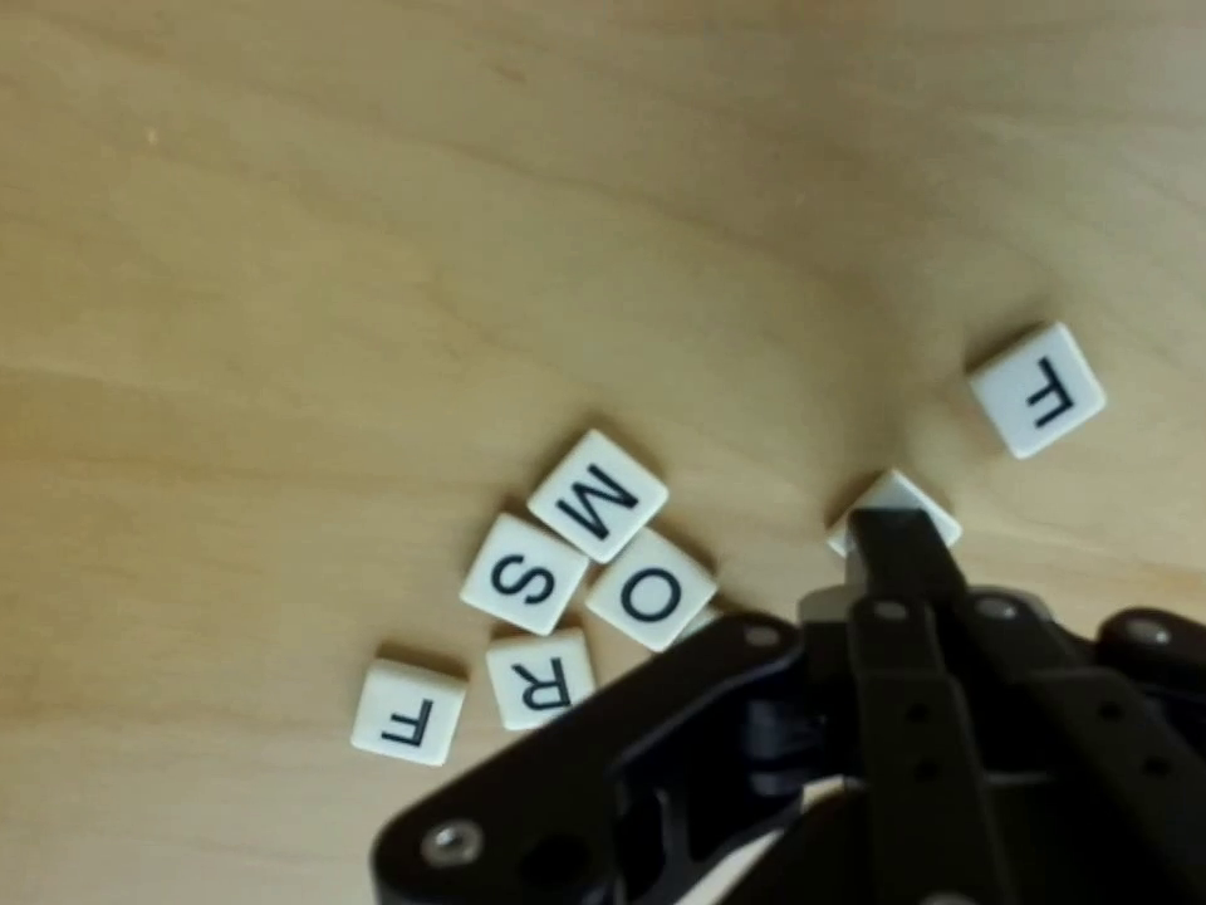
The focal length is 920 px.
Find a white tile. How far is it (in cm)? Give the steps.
Position in the image: (598, 498)
Edges: (564, 537), (633, 459)
Size in the image = √((633 - 564)² + (537 - 459)²) = 104 px
Actual size ≈ 1.9 cm
Distance from the camera = focal length · actual size / size in the image = 920 · 1.9 / 104 = 16.8 cm
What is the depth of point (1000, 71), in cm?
14.6
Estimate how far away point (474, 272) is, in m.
0.15
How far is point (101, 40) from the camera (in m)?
0.14
